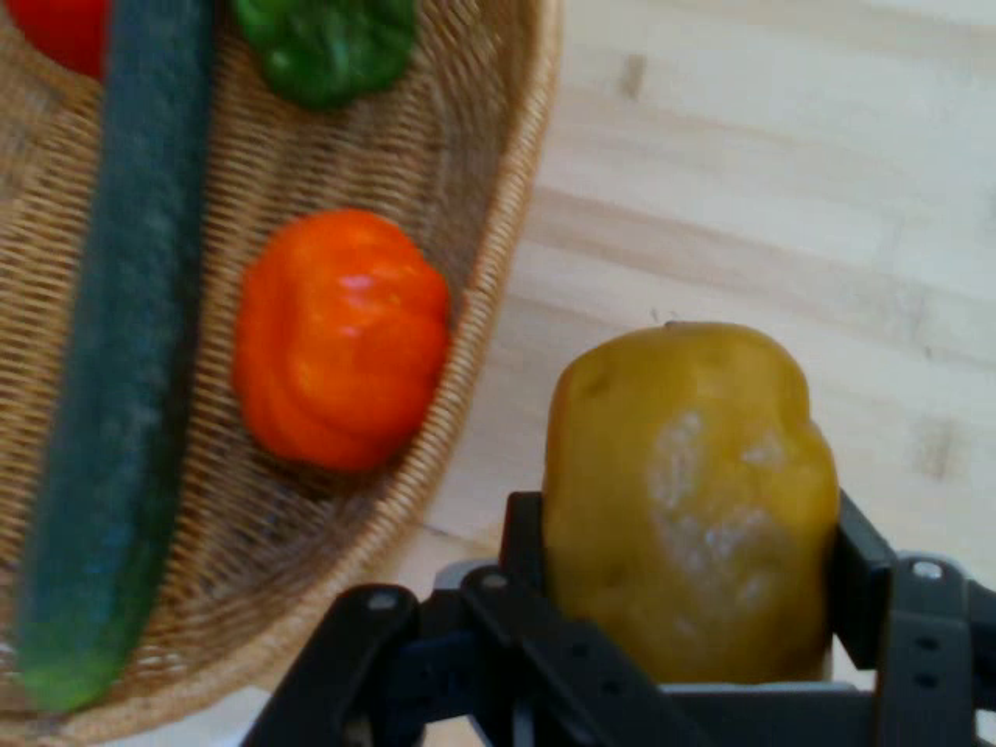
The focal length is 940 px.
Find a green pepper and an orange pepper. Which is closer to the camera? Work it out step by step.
Green pepper: pixel (326, 45), depth ≈ 35.1 cm
Orange pepper: pixel (335, 341), depth ≈ 27.6 cm
Compare the depths: 27.6 < 35.1
Answer: orange pepper
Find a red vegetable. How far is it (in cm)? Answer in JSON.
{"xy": [55, 30], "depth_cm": 35.3}
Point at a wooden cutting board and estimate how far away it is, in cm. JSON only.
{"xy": [780, 171], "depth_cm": 36.6}
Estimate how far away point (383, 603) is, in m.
0.130
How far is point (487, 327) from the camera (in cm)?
27.8
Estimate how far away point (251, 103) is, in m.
0.385
